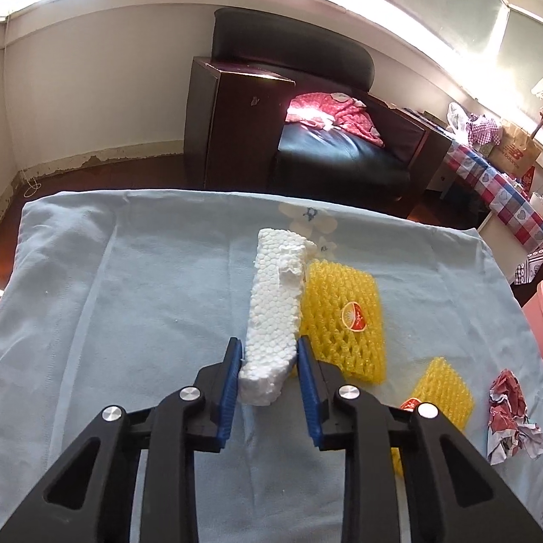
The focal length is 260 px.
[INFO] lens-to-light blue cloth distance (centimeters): 14.1
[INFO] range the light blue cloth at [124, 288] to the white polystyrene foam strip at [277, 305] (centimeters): 9.3
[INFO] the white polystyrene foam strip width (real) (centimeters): 2.5
